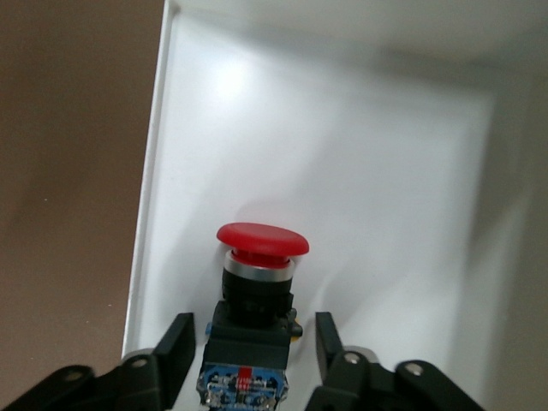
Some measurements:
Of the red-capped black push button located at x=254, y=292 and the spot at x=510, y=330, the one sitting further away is the spot at x=510, y=330.
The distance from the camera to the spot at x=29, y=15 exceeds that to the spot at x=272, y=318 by 12.5 centimetres.
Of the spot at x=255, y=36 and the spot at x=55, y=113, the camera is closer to the spot at x=255, y=36.
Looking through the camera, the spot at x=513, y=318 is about 18.7 centimetres away.
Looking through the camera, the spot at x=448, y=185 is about 17.8 centimetres away.
